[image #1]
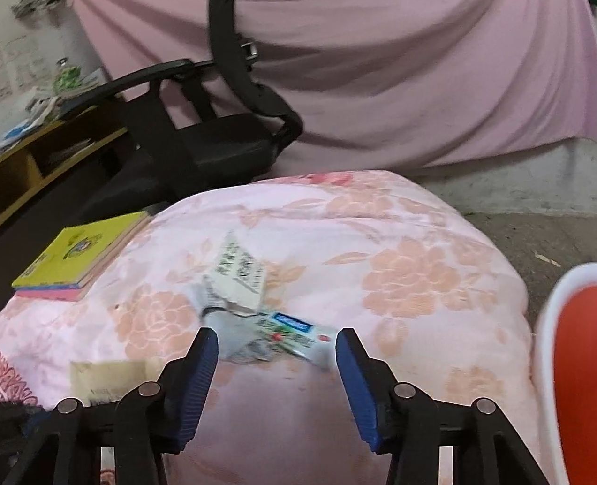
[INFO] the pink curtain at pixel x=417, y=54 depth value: 691 millimetres
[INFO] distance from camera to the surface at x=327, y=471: 90 millimetres
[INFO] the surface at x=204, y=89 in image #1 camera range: 821 millimetres
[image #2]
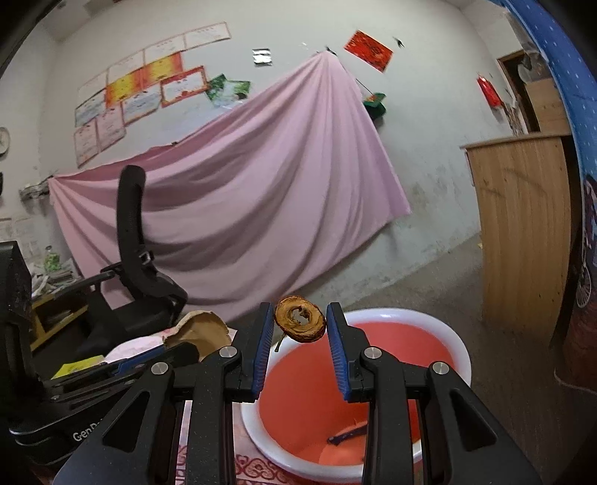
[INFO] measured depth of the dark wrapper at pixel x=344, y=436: 357 millimetres
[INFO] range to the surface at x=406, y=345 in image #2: 298 millimetres
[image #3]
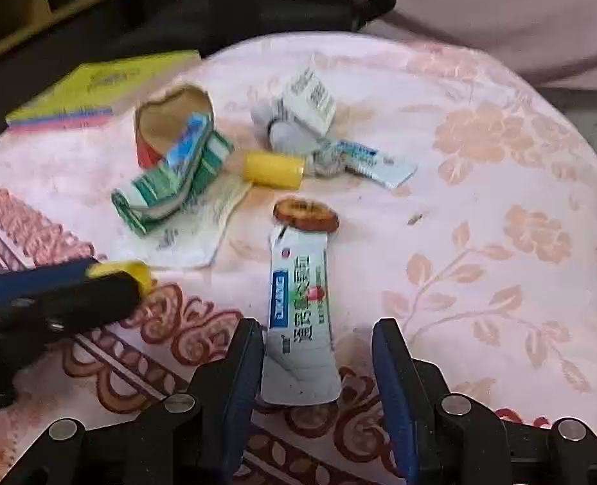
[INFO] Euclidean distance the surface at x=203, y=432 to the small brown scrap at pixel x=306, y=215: 108 millimetres
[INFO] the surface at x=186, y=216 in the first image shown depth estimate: 263 millimetres
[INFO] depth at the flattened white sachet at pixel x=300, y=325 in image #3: 130 millimetres
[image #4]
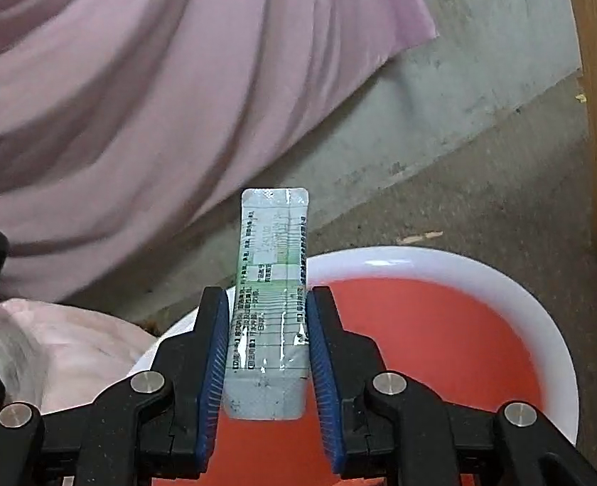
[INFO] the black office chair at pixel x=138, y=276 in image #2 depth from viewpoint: 582 millimetres
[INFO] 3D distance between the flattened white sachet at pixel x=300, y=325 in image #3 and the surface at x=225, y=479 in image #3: 66 millimetres
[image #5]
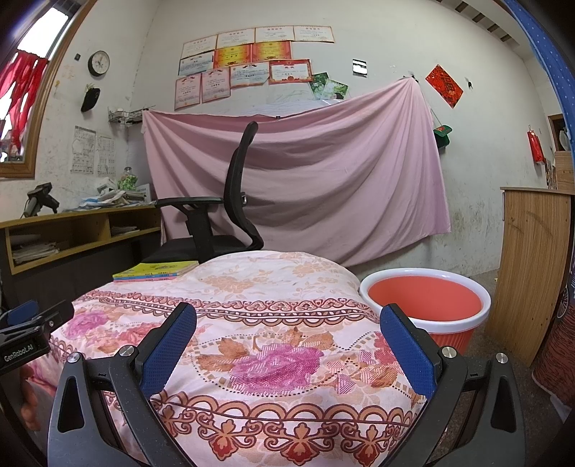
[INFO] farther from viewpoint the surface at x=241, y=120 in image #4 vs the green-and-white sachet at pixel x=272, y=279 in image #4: The surface at x=241, y=120 in image #4
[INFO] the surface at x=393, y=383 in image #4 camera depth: 85 millimetres
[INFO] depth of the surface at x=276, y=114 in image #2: 1042 millimetres
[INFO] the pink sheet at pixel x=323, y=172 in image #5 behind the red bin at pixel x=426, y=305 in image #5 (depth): 768 millimetres
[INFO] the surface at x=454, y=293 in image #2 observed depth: 1014 millimetres
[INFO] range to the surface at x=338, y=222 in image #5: 1252 millimetres
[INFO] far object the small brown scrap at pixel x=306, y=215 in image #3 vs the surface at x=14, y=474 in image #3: The small brown scrap at pixel x=306, y=215 in image #3
